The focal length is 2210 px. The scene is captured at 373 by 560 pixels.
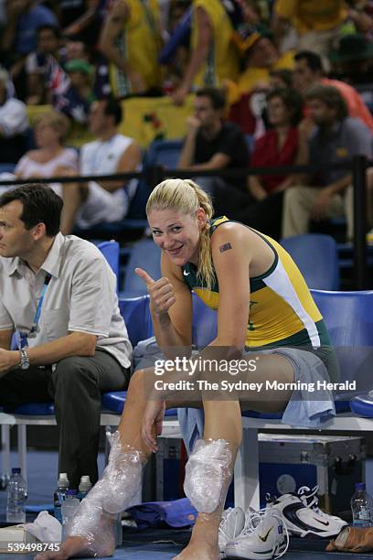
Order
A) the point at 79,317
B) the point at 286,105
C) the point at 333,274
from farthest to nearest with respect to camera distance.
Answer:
1. the point at 286,105
2. the point at 333,274
3. the point at 79,317

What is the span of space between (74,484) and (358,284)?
401 centimetres

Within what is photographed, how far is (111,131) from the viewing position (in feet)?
48.9

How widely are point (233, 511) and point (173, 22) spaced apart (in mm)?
10915

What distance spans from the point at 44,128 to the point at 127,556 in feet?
26.9

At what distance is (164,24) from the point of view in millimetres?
17859

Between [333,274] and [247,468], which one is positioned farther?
[333,274]

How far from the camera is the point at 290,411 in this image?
7156 millimetres

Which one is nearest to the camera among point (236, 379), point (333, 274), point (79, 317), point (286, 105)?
point (236, 379)

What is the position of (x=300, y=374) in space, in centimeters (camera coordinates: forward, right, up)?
(712, 37, -30)

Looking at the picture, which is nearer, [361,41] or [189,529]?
[189,529]

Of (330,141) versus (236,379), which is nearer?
(236,379)

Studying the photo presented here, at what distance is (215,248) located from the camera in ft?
23.3

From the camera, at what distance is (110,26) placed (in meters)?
17.7

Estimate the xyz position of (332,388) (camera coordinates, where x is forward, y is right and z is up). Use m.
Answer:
(7.30, 0.48, -0.36)

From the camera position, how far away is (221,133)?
13.9 metres

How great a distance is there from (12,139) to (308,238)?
243 inches

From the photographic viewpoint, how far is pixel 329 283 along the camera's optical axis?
11242mm

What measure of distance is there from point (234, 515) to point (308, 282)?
166 inches

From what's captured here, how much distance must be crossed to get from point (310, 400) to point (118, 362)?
4.73 ft

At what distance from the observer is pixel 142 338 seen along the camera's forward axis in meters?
9.26

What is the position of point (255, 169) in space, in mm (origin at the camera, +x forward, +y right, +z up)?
(11820, 368, 588)

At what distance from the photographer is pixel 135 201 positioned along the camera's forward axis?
1443cm
